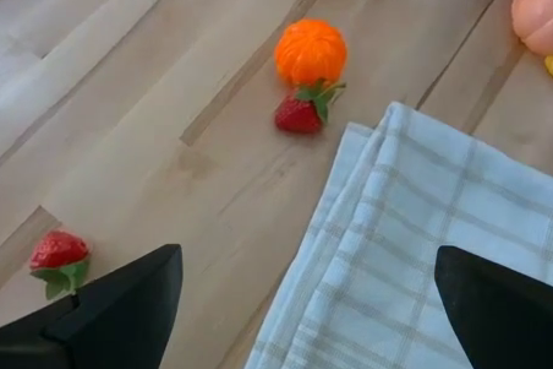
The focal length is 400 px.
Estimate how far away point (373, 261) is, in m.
0.235
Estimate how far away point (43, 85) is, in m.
0.306
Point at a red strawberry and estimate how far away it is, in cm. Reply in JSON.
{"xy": [60, 254], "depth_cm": 24.0}
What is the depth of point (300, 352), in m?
0.219
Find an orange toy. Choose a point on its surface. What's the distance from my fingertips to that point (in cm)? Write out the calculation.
Where the fingertips would meet: pixel (311, 262), depth ≈ 11.0 cm
Orange toy: pixel (311, 53), depth ≈ 27.8 cm
Ahead = object depth − fingertip depth = 27.8 − 11.0 = 16.8 cm
Right of the fingertips ≈ 1.6 cm
Down from the fingertips ≈ -11.7 cm
Straight-line distance = √(ahead² + right² + down²) = √(16.8² + 1.6² + (-11.7)²) = 20.5 cm
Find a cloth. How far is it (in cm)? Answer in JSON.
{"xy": [357, 348], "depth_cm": 22.5}
